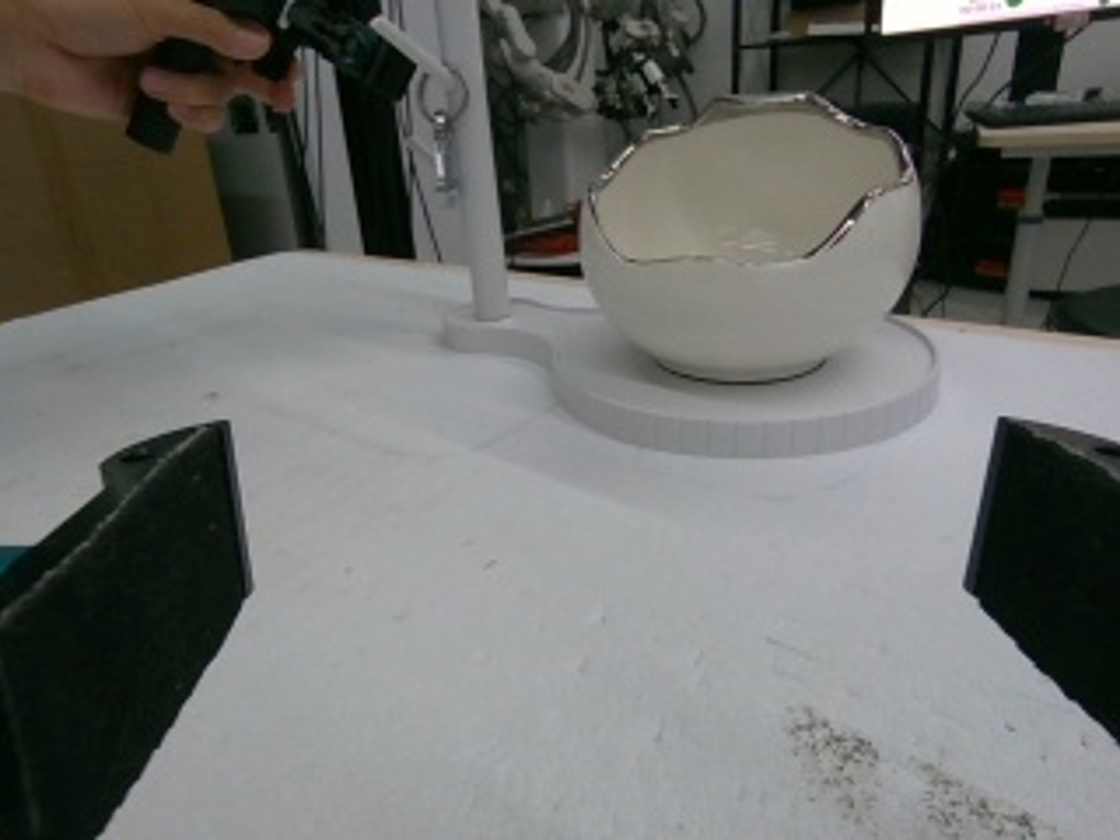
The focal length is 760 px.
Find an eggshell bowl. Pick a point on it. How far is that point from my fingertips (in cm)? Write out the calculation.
Where the fingertips would meet: at (584, 463), depth ≈ 11.2 cm
Eggshell bowl: at (754, 215), depth ≈ 34.8 cm
Ahead = object depth − fingertip depth = 34.8 − 11.2 = 23.6 cm
Right of the fingertips ≈ 9.7 cm
Down from the fingertips ≈ -10.0 cm
Total distance = √(ahead² + right² + down²) = √(23.6² + 9.7² + (-10.0)²) = 27.4 cm
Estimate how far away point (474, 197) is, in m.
0.396
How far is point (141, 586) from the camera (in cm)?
7.4
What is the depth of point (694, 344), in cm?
29.0
